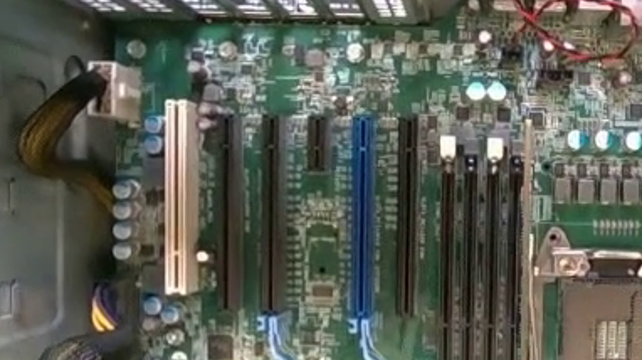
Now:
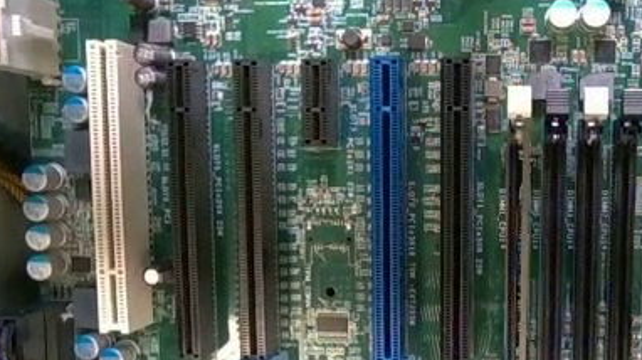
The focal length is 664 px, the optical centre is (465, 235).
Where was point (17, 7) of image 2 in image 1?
[123, 78]
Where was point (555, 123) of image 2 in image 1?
[471, 160]
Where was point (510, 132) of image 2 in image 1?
[442, 165]
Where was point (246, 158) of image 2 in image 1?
[269, 179]
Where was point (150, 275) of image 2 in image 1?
[201, 255]
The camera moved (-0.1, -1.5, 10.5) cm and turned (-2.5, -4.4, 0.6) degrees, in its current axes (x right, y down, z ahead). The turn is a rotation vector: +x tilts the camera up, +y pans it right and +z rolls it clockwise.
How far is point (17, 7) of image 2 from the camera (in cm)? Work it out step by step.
Match in image 1: (123, 78)
Lens distortion: too large to triangulate
Estimated depth ~ 18.3 cm
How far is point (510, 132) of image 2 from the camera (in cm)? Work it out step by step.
Match in image 1: (442, 165)
Lens distortion: small
With the camera's turn undone = (442, 165) rotated by (2.5, 4.4, -0.6) degrees = (492, 135)
Shift in x = 492 - 510 = -18 px
Pixels from centre = 492 - 465 = 27 px
Depth = (focal length * move right - pixels from centre * move ahead) / shift = (664 * (-0.1) - 27 * 10.5) / (-18) = (-66.4 - 283.5) / (-18) = -349.9 / (-18) = 19.4 cm
